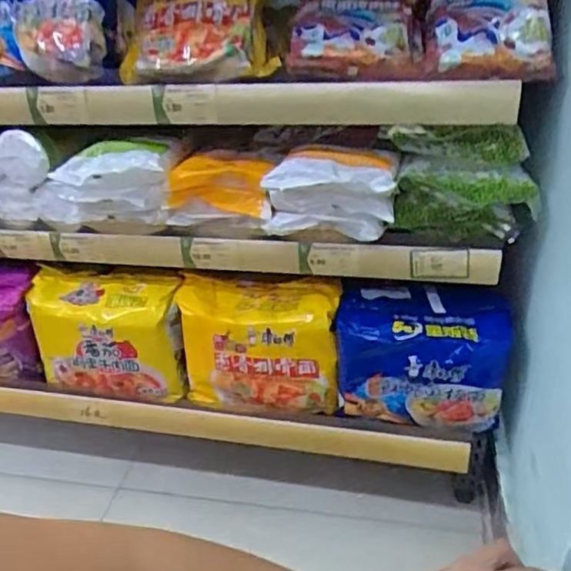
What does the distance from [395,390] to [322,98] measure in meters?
0.34

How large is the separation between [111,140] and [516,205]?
43.5cm

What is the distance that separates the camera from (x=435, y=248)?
666 mm

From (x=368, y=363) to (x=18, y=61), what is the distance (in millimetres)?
496

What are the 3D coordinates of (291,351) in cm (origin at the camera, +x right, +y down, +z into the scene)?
(0.7, 7.9, 72.2)

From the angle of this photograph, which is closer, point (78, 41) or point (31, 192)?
point (78, 41)

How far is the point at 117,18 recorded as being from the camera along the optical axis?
0.62 m

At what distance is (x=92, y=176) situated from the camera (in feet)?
2.14

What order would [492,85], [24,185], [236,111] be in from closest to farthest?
[492,85], [236,111], [24,185]

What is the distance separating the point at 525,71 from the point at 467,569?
1.422 ft

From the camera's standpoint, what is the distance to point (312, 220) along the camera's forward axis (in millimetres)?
659

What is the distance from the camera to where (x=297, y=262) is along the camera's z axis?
709 mm

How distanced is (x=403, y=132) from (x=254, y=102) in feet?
0.50

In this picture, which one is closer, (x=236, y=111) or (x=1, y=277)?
(x=236, y=111)

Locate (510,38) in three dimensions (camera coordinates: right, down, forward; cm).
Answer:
(21.0, -23.1, 56.5)

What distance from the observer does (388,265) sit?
2.235 ft

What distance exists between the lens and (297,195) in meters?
0.64

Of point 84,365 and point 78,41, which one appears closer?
point 78,41

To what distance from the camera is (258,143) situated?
2.328 feet

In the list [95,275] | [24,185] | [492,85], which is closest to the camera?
[492,85]

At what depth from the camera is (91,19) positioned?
59.3 cm

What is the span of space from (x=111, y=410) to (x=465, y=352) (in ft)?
1.53

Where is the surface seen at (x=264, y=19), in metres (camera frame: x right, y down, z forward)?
(-0.022, -0.280, 0.638)
